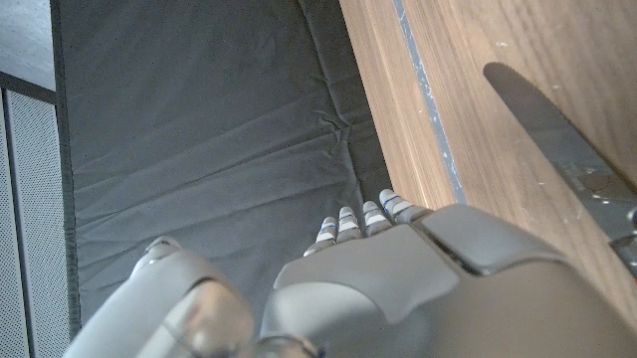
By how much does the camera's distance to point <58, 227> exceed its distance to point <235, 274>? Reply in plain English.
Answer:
Point <58, 227> sits 9.6 centimetres further back.
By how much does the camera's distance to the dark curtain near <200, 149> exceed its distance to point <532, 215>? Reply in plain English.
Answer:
The dark curtain near <200, 149> sits 42.7 centimetres further back.
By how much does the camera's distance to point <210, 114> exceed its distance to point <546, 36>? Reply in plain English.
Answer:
Point <210, 114> sits 46.9 centimetres further back.
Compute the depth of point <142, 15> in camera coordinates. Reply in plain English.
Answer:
Estimated at 65.8 centimetres.
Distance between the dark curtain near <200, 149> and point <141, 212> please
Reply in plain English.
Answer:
Looks like 21.9 centimetres.
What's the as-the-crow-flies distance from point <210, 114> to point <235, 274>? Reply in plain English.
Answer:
I get 37.7 centimetres.
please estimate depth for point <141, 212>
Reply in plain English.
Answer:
I'd say 58.1 centimetres.
